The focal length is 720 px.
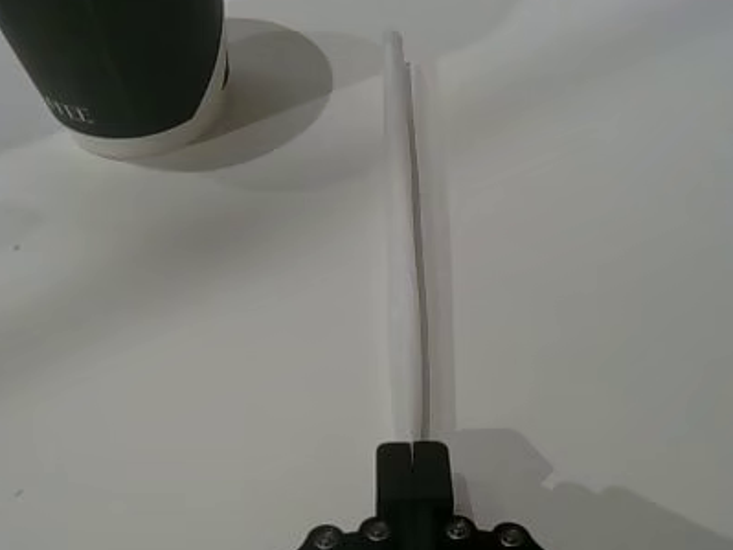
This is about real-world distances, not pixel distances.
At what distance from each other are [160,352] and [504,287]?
0.102 m

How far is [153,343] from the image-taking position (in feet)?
0.679

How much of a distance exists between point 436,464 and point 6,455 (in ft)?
0.373

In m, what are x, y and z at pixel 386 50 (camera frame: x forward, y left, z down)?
(0.290, -0.008, -0.089)

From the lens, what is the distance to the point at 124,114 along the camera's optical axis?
23.6 centimetres

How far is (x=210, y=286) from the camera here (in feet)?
0.719

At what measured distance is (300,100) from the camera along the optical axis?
0.899 ft

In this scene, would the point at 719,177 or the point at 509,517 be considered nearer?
the point at 509,517

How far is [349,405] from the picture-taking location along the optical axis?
0.633 feet

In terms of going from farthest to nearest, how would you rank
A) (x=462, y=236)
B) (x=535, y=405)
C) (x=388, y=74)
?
1. (x=388, y=74)
2. (x=462, y=236)
3. (x=535, y=405)

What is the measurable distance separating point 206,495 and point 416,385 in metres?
0.060

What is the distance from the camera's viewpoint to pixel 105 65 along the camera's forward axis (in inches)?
8.62

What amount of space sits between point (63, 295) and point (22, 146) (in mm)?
75

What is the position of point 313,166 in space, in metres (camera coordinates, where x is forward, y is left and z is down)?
(0.251, 0.018, -0.037)

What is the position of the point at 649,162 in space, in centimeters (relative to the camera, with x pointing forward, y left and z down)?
(24.8, -9.7, -3.8)

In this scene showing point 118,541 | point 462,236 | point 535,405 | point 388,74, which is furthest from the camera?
point 388,74

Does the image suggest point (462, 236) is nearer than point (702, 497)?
No

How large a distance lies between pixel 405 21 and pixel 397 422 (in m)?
0.185

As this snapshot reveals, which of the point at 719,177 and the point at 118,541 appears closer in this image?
the point at 118,541

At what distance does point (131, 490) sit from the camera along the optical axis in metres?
0.179

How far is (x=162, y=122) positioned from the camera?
243 millimetres

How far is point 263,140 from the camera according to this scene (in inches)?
10.24

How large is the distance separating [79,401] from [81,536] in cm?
3.8
